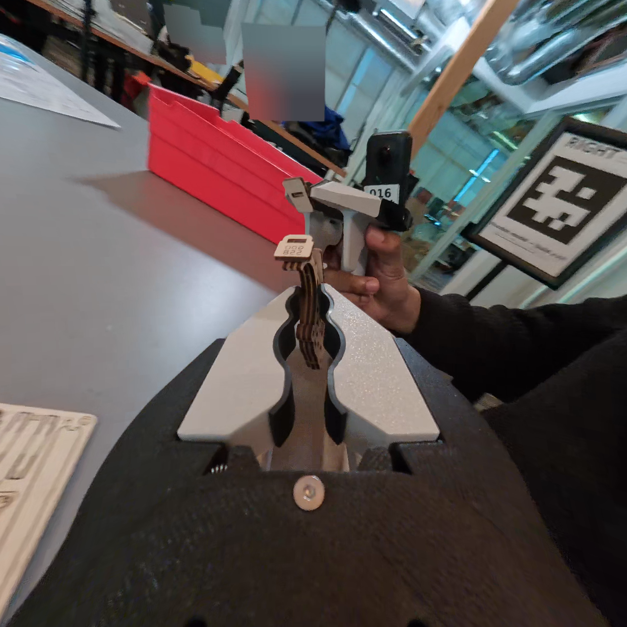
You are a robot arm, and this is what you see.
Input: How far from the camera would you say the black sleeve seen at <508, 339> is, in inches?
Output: 13.2
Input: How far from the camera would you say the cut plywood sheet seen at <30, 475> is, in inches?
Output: 4.1
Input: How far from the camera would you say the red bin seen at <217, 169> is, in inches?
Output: 14.6
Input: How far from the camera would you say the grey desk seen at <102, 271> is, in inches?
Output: 8.1
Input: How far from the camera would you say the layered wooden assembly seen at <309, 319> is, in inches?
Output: 5.8
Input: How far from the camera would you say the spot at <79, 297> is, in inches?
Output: 7.1
